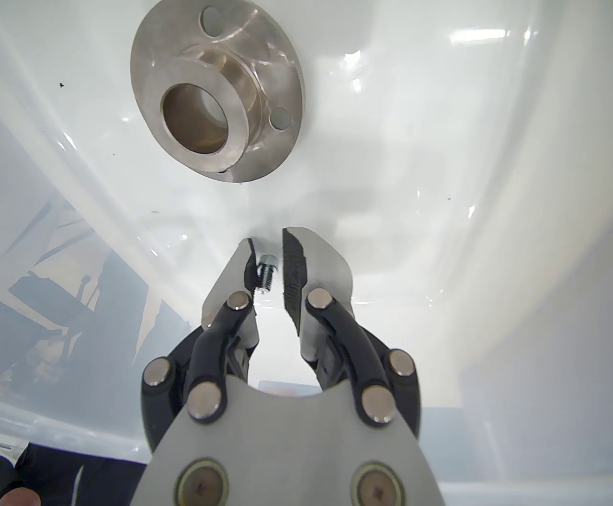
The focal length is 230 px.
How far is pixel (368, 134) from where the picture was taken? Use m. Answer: 0.080m.
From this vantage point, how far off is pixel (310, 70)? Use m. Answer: 0.069m.
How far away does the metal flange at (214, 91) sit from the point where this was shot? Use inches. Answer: I'd say 2.2in.
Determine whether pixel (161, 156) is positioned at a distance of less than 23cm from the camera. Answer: yes
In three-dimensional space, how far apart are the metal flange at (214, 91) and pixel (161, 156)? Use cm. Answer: Approximately 5.5cm.
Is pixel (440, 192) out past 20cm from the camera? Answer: no
